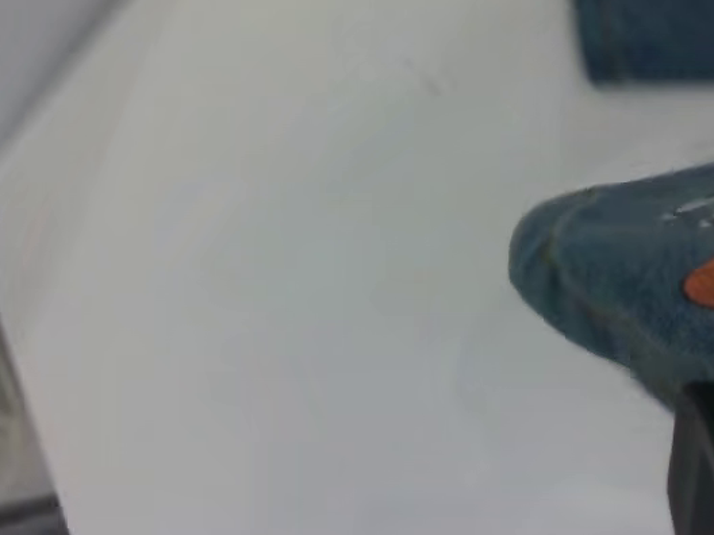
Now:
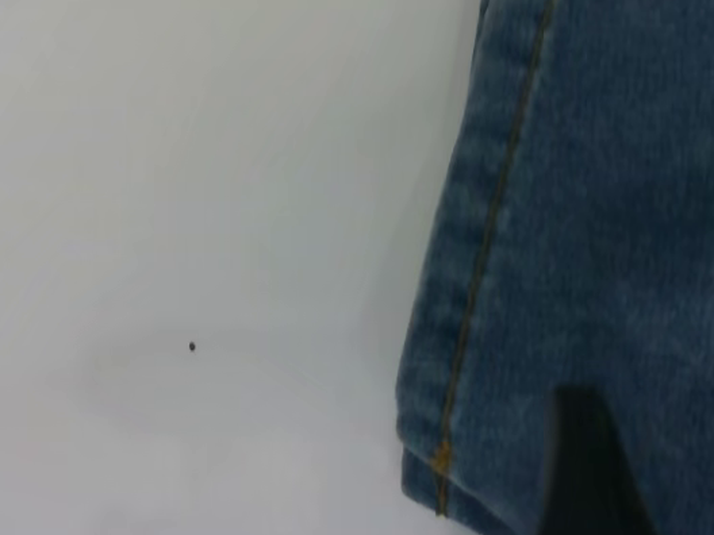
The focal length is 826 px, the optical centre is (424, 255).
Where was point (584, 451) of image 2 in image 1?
on the gripper
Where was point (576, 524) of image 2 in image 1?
on the gripper
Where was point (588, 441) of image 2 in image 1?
on the gripper
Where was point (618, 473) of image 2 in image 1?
on the gripper
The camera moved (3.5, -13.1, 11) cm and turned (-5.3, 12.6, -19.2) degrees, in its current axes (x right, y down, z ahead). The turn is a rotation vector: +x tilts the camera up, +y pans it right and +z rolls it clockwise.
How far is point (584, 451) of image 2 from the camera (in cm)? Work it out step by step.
In image 1: it moves with the camera, so can't triangulate
Depth by eye ≈ 10.4 cm
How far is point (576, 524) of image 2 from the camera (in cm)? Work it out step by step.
In image 1: it moves with the camera, so can't triangulate
Depth by eye ≈ 8.8 cm
